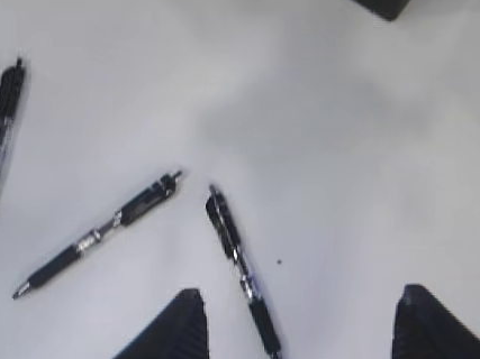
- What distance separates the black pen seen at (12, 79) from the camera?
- Around 424 mm
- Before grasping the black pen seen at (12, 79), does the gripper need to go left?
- Yes
